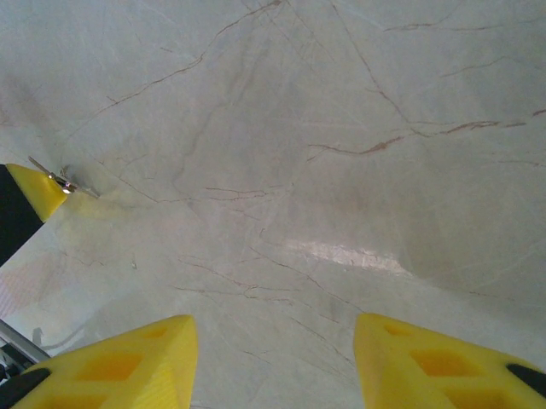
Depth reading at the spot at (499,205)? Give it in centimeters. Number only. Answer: 8.6
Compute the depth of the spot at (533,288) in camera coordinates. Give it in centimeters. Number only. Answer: 8.8
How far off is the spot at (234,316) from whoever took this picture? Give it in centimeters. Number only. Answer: 16.1
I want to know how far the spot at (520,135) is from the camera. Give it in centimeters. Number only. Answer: 7.9
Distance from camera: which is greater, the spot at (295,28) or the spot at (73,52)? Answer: spot at (73,52)
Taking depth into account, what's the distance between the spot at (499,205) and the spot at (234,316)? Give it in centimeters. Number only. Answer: 12.0
